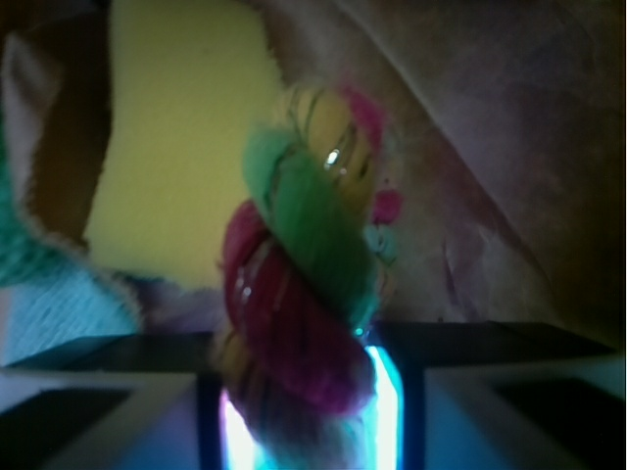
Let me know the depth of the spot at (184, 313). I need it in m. 0.080
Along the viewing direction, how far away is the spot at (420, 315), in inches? 3.4
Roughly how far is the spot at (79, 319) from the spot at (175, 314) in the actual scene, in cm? 2.2
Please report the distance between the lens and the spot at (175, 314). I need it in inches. 3.1
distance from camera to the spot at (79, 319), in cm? 7.4
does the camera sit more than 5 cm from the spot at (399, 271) Yes.
